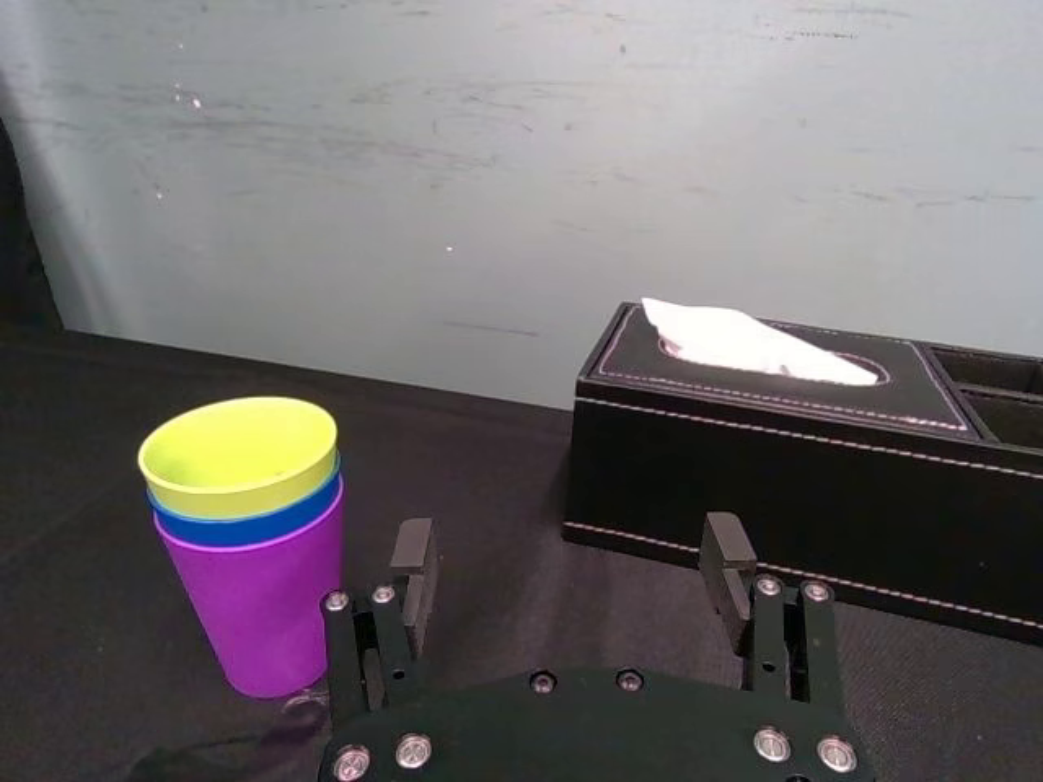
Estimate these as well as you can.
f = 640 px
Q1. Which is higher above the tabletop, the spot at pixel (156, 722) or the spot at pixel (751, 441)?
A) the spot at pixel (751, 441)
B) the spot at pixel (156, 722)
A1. A

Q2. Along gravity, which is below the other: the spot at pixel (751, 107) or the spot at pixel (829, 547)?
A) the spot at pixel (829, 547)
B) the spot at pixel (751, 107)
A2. A

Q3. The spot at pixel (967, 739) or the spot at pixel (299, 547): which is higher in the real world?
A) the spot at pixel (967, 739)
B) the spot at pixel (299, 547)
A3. B

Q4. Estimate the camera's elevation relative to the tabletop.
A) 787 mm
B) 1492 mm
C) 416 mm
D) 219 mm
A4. D

